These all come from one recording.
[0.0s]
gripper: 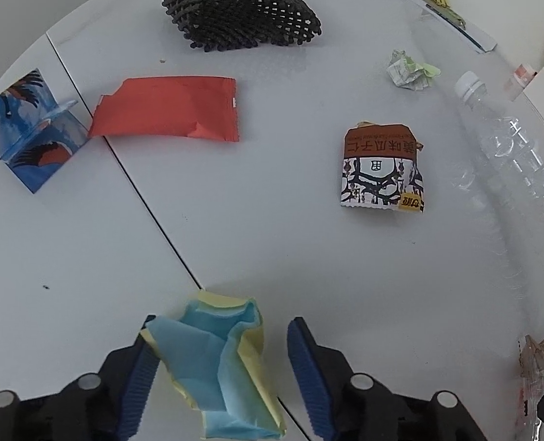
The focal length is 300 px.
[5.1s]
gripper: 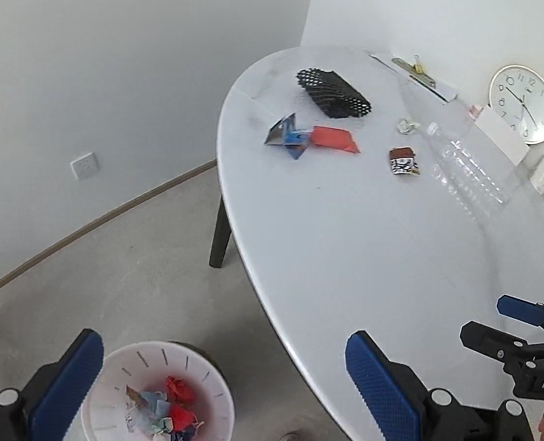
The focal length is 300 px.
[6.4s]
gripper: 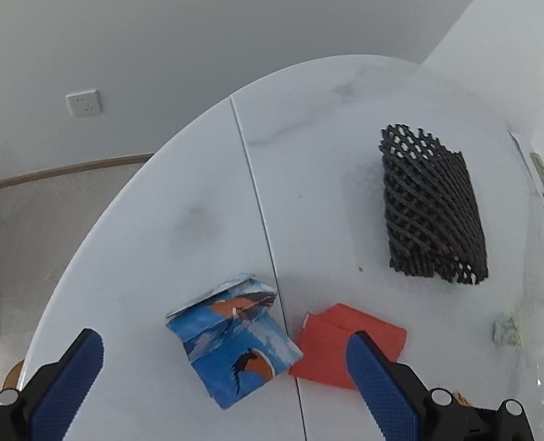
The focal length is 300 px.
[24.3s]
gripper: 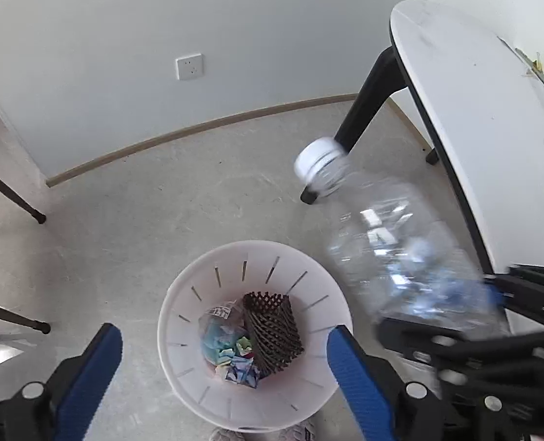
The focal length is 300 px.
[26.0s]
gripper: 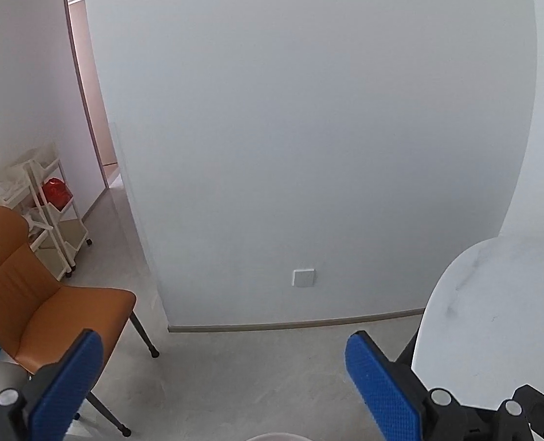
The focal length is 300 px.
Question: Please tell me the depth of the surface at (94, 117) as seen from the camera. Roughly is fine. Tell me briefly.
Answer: Approximately 2760 millimeters.

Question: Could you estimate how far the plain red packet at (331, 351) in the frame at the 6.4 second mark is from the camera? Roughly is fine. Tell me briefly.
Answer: That's 162 millimeters.

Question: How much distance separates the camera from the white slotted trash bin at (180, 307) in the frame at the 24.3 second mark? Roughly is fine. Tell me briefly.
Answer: The depth is 396 millimeters.

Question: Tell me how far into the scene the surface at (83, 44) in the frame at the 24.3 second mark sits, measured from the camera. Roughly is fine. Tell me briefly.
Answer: 600 millimeters, roughly.

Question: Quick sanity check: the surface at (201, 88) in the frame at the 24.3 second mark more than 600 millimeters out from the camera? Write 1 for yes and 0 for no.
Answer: 1

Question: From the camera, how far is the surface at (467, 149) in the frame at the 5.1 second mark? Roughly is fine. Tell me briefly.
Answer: It's roughly 498 millimeters from the lens.

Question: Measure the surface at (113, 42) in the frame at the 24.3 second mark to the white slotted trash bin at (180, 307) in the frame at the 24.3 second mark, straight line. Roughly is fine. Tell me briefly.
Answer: Roughly 754 millimeters in a straight line.

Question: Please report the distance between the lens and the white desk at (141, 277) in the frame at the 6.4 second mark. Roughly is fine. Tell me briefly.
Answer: 157 millimeters.

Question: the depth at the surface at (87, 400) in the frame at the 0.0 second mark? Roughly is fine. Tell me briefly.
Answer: Looks like 55 millimeters.

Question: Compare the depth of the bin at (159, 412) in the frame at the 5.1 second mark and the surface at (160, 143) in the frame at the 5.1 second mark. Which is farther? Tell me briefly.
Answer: I think the surface at (160, 143) in the frame at the 5.1 second mark.

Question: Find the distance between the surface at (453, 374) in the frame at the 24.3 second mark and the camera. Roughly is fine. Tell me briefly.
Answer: Around 93 millimeters.

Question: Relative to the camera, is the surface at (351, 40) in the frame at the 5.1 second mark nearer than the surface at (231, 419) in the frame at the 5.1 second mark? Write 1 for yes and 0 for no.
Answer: 0

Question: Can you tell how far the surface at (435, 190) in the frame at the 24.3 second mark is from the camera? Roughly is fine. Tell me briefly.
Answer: Approximately 1256 millimeters.

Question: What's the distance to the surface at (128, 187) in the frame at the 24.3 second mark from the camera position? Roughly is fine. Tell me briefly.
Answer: I'd say 1005 millimeters.

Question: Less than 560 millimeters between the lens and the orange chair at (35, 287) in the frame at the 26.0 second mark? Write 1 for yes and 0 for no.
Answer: 0

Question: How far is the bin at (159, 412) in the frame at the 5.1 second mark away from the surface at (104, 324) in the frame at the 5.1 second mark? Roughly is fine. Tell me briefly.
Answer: They're about 528 millimeters apart.

